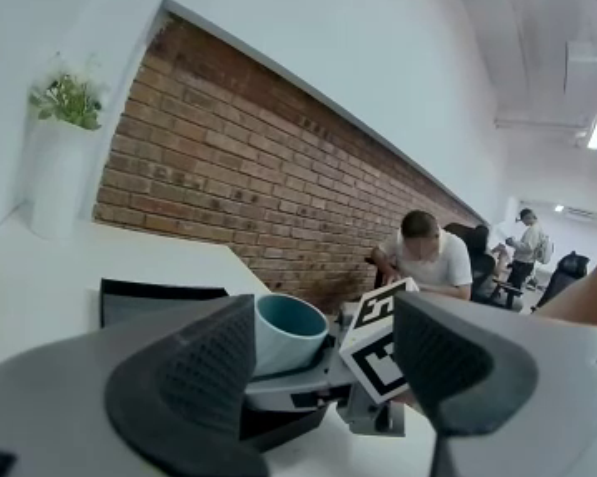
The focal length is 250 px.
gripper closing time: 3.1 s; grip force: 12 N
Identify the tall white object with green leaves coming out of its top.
It is a white vase holding a leafy plant or flowers.
Could you estimate how far the surface at x=494, y=20 is from the camera?
It's roughly 128 cm from the lens.
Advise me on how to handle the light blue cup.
Keep it upright and grip it gently around its sides so that it doesn't tip or slip.
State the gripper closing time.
The gripper closing time is 3.1 s.
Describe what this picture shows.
Two dark gripper fingers frame a light blue cup and a cube with black-and-white markers at a white table, with a brick wall, a seated person in a white shirt and someone standing farther back.
